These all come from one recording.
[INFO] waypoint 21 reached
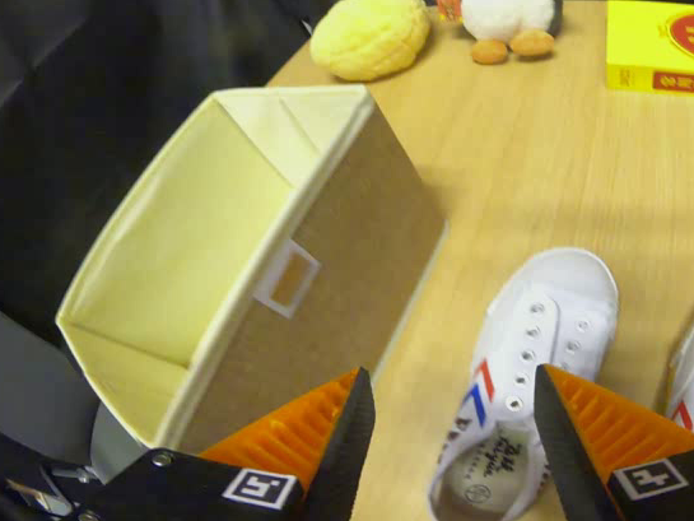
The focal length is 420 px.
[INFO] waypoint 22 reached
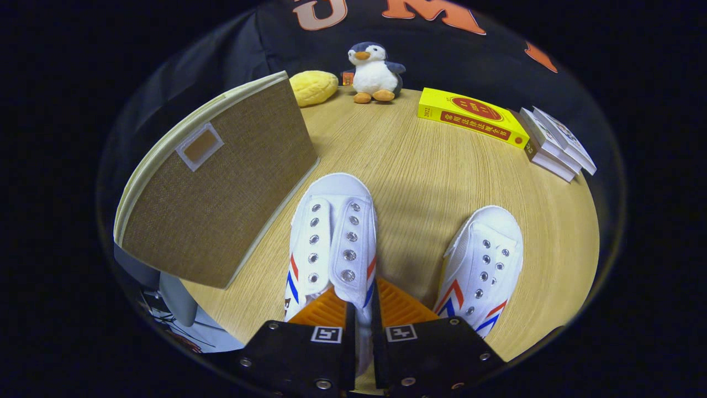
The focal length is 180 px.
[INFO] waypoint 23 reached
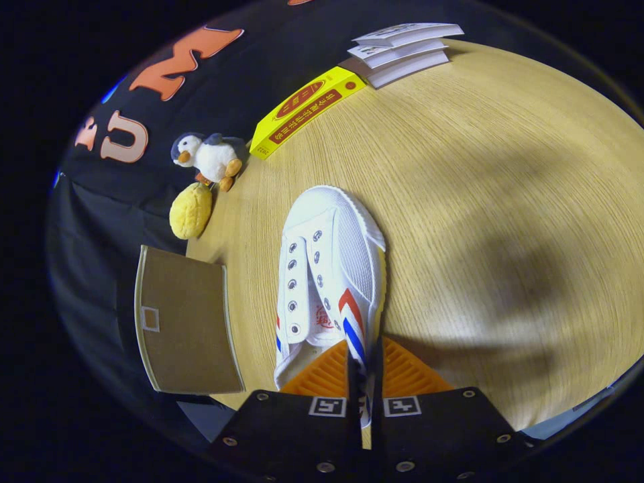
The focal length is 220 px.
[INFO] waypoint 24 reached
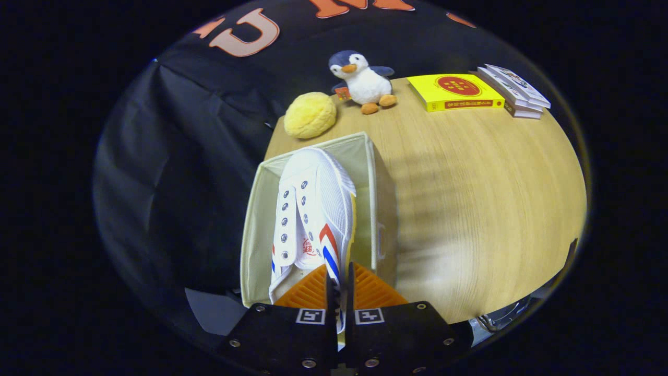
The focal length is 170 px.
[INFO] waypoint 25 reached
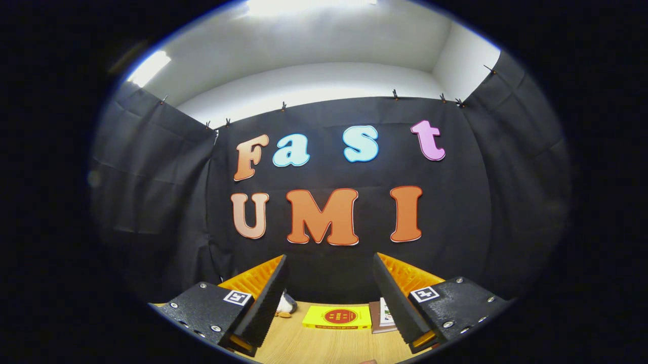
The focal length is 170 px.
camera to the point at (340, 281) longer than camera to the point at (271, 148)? no
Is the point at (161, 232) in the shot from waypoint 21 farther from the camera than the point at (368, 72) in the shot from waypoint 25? no
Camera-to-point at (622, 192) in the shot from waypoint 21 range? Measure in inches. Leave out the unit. 11.1
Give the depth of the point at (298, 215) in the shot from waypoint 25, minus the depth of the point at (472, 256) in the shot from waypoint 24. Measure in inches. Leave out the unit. 24.0
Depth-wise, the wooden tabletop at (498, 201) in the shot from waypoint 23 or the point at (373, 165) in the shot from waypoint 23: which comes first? wooden tabletop at (498, 201) in the shot from waypoint 23
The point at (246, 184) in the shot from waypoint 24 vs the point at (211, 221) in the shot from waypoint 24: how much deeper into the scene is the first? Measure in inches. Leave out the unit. 8.4
